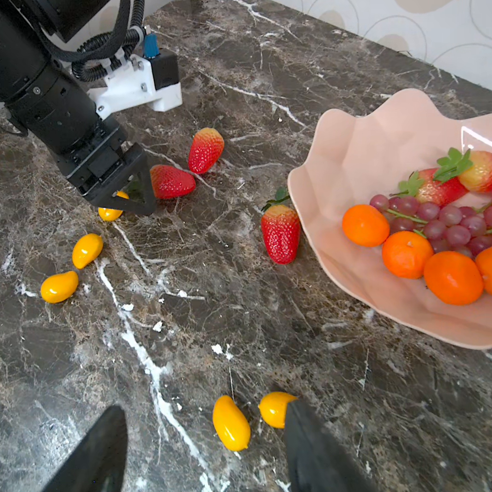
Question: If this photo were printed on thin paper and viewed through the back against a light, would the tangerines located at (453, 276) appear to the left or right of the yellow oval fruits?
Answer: left

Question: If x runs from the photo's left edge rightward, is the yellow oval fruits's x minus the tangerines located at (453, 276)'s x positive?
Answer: no

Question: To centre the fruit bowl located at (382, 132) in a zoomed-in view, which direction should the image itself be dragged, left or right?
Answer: left

